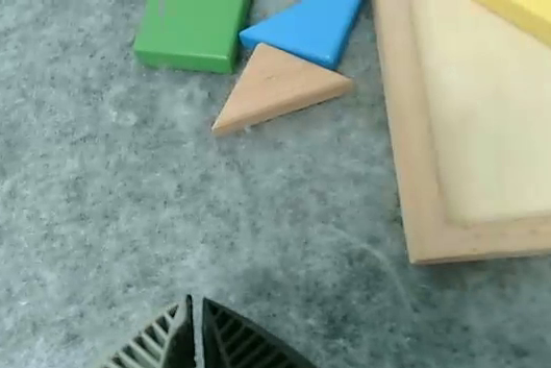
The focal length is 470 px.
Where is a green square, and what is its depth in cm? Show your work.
Pixel: (182, 33)
Edges: (136, 36), (238, 36)
Span in the image = 238 - 136 = 102 px
True span: about 2.2 cm
Depth = focal length * true span / span in the image = 470 * 2.2 / 102 = 10.1 cm
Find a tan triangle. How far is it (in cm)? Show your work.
Pixel: (279, 83)
Edges: (261, 44), (285, 114)
Span in the image = sqrt((285 - 261)^2 + (114 - 44)^2) = 74 px
True span: about 1.6 cm
Depth = focal length * true span / span in the image = 470 * 1.6 / 74 = 10.2 cm
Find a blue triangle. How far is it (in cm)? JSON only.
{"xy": [311, 30], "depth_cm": 9.7}
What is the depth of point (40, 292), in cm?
9.9
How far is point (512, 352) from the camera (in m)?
0.086
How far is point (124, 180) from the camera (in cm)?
10.0
